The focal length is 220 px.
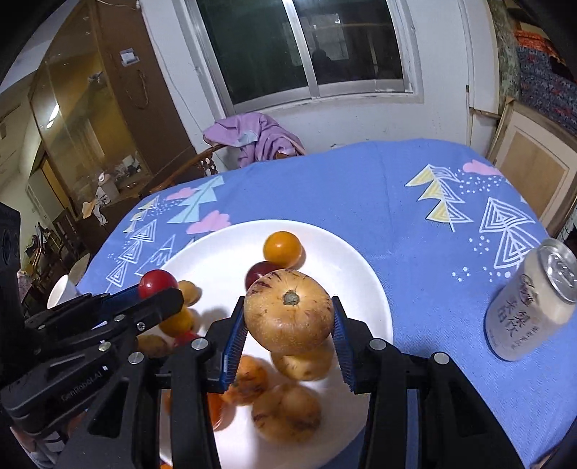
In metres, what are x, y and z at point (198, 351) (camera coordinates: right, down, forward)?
(-0.034, 0.039, 0.071)

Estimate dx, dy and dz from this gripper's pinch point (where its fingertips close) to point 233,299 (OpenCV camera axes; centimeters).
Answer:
(-5.9, 1.8, 8.8)

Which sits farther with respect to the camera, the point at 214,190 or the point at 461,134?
the point at 461,134

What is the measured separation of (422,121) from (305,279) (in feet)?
4.123

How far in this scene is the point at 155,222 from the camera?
0.406m

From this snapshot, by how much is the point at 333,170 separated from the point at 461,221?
216 millimetres

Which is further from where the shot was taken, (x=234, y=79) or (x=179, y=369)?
(x=234, y=79)

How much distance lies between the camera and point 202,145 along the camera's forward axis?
49.05 inches

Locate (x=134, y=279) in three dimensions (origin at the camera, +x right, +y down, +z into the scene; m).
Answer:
(-0.257, 0.054, 0.299)

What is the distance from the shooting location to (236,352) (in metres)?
0.085

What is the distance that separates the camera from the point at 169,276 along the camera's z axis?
0.139 m

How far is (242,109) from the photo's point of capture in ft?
3.836

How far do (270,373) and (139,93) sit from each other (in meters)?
1.317

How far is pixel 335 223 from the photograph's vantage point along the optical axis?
0.868 feet

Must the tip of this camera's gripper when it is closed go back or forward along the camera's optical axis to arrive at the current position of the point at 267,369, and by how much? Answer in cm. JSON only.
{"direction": "forward", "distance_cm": 2.9}

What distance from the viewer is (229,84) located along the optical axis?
106.6 centimetres

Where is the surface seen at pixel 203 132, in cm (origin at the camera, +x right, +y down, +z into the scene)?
(-42.1, -55.5, 92.7)

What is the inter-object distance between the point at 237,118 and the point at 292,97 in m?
0.420

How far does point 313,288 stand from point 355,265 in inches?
3.27

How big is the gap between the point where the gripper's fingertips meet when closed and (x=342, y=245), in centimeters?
8.8

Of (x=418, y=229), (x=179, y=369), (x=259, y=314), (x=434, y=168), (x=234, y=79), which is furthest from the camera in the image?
(x=234, y=79)

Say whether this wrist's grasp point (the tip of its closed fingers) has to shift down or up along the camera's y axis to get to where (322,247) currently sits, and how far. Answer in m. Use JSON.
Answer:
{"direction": "up", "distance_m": 0.035}

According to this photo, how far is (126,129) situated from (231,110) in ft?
2.189

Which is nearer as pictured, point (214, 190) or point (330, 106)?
point (214, 190)

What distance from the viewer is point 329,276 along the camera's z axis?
199mm

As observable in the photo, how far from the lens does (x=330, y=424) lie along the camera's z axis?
110mm

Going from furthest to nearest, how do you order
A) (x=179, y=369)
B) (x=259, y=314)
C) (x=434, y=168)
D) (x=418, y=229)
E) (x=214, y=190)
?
(x=214, y=190) → (x=434, y=168) → (x=418, y=229) → (x=259, y=314) → (x=179, y=369)
